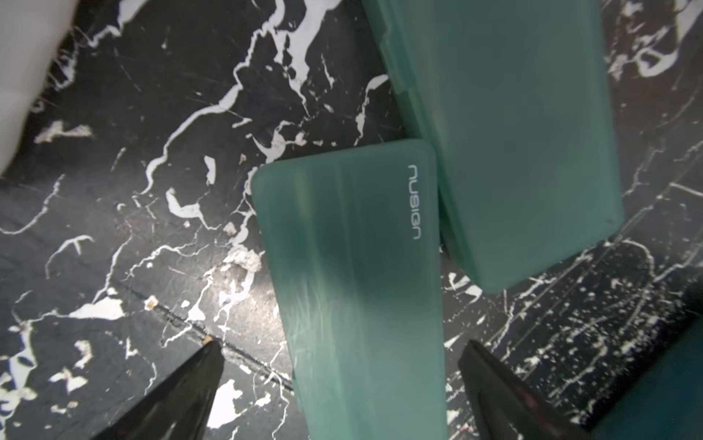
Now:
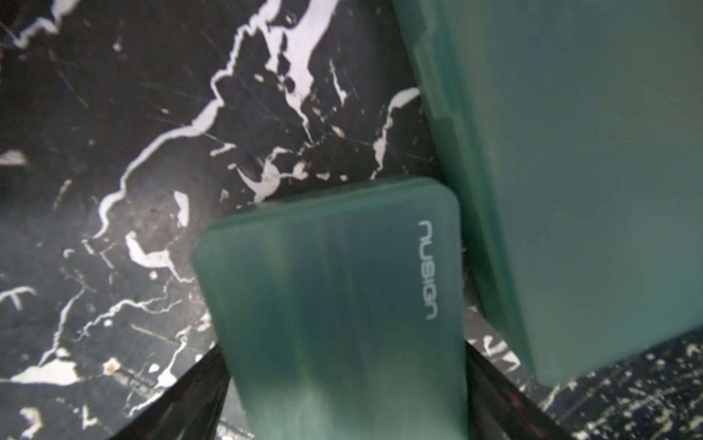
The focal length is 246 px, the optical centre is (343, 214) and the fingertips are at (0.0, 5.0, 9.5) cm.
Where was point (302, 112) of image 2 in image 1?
[302, 94]
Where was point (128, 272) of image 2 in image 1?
[167, 222]
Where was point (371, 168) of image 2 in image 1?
[355, 136]
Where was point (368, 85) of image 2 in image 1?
[350, 73]
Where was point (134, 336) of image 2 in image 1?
[170, 276]
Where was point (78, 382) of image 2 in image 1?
[124, 317]
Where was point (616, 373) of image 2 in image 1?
[556, 304]
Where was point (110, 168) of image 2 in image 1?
[156, 138]
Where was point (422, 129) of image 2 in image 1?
[391, 106]
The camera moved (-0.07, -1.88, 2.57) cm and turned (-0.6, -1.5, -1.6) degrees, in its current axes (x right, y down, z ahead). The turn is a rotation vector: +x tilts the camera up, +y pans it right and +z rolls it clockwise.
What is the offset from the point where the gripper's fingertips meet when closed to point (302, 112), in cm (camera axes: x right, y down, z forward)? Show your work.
Same point in image 1: (302, 94)
Lens distortion: small, but non-square pixels can throw off triangulation
Depth ≈ 7.6 cm
Right of the camera ≈ -1.3 cm
Down from the camera ≈ -2.9 cm
From the fingertips = (right, down, depth) - fingertips = (-1.3, -2.9, 7.6) - (0.0, 5.0, 9.5) = (-1.3, -7.9, -1.9) cm
Between the fingers? no
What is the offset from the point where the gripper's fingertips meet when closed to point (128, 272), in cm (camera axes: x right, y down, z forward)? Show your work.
Same point in image 1: (167, 222)
Lens distortion: small
Corrected for the turn = (167, 222) rotated by (0.6, 1.5, 1.6) degrees = (176, 215)
Shift in y = 215 - 272 = -57 px
Pixels from centre = 215 - 214 = 1 px
Depth = (focal length · move down - pixels from centre · move ahead) / shift = (246 · (-1.88) - 1 · 2.57) / (-57) = (-462.48 - 2.57) / (-57) = -465.05 / (-57) = 8.2 cm
Right of the camera = (x - centre x) · depth / focal length = (128 - 343) · 8.2 / 246 = -7.2 cm
Down from the camera = (y - centre y) · depth / focal length = (272 - 214) · 8.2 / 246 = 1.9 cm
From the fingertips = (right, down, depth) - fingertips = (-7.2, 1.9, 8.2) - (0.0, 5.0, 9.5) = (-7.2, -3.1, -1.3) cm
Between the fingers? no
